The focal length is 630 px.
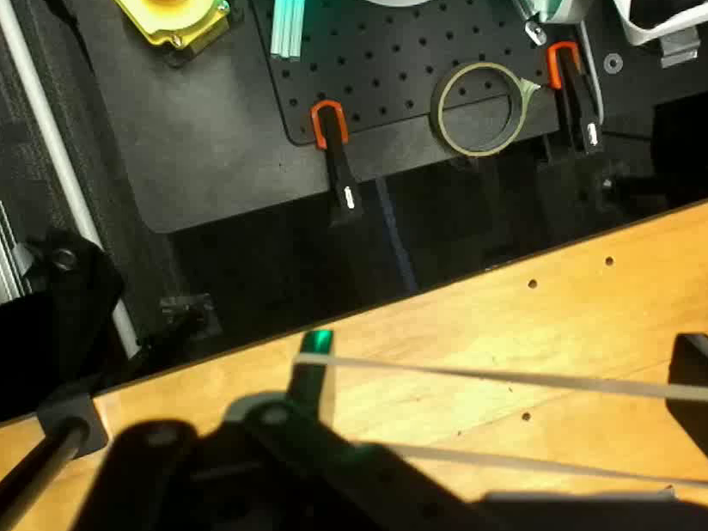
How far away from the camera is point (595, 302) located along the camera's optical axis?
0.615m

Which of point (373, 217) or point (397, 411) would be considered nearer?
point (397, 411)

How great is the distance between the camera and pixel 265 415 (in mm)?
112

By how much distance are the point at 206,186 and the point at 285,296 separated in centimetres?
93.8

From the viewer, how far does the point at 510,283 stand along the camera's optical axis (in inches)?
23.79

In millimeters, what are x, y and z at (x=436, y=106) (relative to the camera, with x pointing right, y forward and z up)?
(77, 580, 147)

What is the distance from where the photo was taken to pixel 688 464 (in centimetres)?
64.1

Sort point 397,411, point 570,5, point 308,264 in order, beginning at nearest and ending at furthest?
point 570,5
point 397,411
point 308,264

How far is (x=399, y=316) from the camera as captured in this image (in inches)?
23.51

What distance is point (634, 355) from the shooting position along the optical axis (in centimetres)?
62.7

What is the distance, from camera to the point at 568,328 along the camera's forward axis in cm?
61.6

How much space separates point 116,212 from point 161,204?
0.709 m

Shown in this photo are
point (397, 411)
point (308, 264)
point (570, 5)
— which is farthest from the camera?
point (308, 264)

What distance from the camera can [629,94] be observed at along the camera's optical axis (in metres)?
0.607

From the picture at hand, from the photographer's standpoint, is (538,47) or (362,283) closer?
(538,47)

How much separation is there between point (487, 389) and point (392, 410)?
97 millimetres

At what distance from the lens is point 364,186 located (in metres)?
1.483

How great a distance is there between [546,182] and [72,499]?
4.156 ft

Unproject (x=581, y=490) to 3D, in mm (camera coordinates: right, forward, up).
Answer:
(233, 637, -231)

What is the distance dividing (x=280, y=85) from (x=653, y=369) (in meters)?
0.463

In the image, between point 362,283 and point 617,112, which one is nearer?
point 617,112

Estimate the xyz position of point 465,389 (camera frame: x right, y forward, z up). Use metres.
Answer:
(0.110, 0.618, -0.123)

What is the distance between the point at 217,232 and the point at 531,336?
1.003 m
